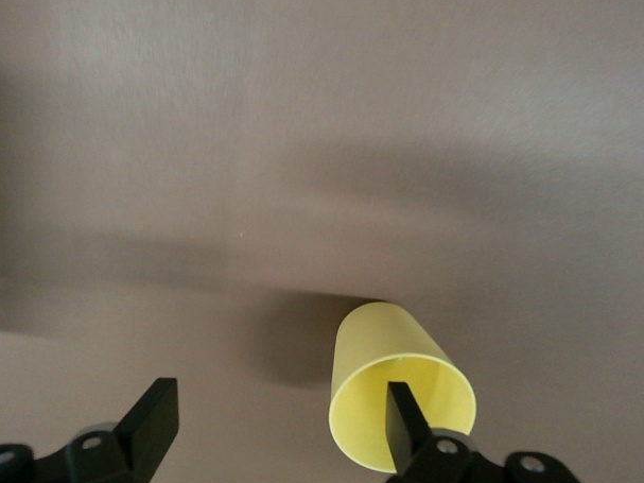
Does the direction the gripper faces take it within 20 mm of the cup? True or false?
False
How far past the fingertips, in the pointing direction, is the cup, in millimeters? Just the number.
46
